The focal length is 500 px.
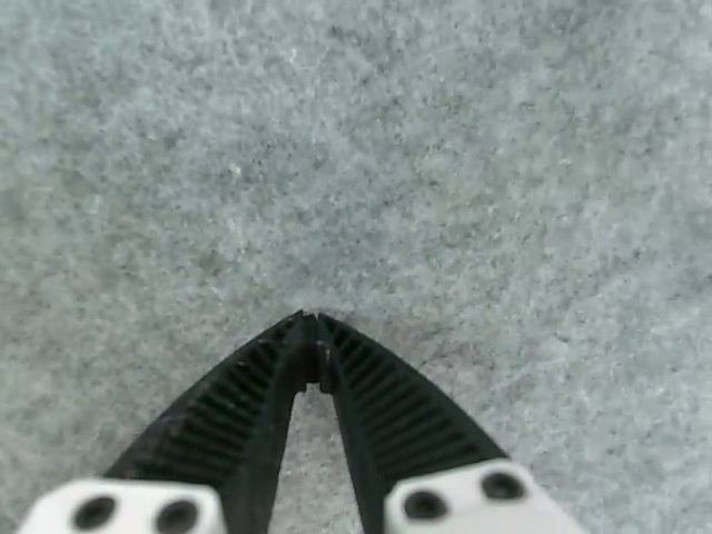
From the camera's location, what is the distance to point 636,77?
4.77 inches

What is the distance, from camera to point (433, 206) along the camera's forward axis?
4.86 inches

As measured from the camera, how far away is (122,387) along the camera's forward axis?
12.7 centimetres

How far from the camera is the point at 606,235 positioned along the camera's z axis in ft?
0.428

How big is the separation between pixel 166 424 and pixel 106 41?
0.261 feet

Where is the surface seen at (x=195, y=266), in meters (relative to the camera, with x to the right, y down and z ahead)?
(-0.037, 0.002, 0.121)

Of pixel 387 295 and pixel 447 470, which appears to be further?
pixel 387 295

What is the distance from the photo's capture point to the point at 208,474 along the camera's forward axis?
8.2 centimetres

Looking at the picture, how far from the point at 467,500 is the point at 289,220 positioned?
7.2cm

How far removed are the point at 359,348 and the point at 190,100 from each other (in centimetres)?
6.7

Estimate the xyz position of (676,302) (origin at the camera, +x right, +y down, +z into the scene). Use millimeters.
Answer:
(89, 11, 137)

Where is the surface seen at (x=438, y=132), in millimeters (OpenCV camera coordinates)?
(21, -30, 119)

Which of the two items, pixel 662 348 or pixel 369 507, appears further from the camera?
pixel 662 348

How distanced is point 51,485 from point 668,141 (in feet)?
0.589

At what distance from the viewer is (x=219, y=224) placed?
0.391 ft

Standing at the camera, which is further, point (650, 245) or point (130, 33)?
point (650, 245)

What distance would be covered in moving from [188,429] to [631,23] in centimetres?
13.0

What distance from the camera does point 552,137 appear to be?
0.123 meters

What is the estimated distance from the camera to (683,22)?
119mm

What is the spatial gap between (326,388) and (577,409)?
0.075 m

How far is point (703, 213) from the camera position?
132 mm

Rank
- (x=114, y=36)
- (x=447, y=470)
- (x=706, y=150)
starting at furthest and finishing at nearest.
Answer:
(x=706, y=150) → (x=114, y=36) → (x=447, y=470)

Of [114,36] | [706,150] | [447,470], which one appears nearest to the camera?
[447,470]
